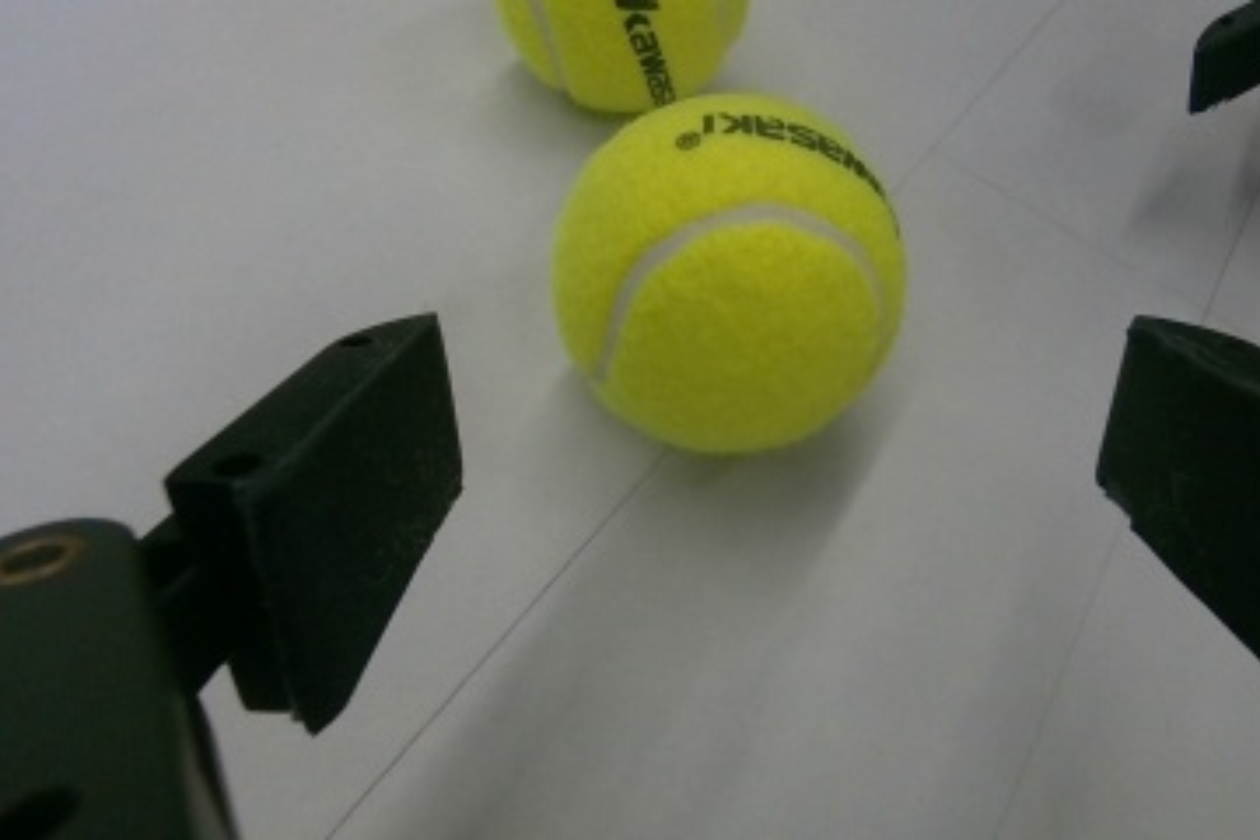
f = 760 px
The yellow tennis ball @ (729, 274) is approximately 6.0cm in width.
Measured from the camera, the yellow tennis ball @ (729, 274) is 11.5cm away.
